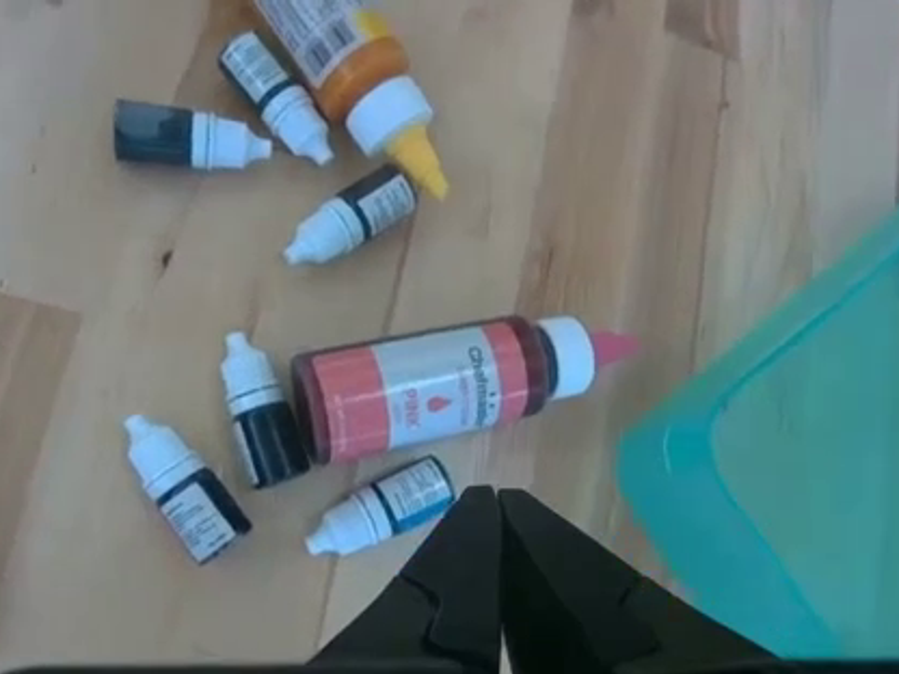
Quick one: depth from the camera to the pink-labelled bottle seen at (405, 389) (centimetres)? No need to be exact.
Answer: The pink-labelled bottle seen at (405, 389) sits about 21 centimetres away.
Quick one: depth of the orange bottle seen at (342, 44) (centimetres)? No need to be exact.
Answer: The orange bottle seen at (342, 44) sits about 23 centimetres away.
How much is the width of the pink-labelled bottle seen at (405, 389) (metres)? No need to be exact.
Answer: Roughly 0.03 metres.
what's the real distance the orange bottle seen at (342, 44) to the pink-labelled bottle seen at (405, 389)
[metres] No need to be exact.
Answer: It comes to 0.11 metres.
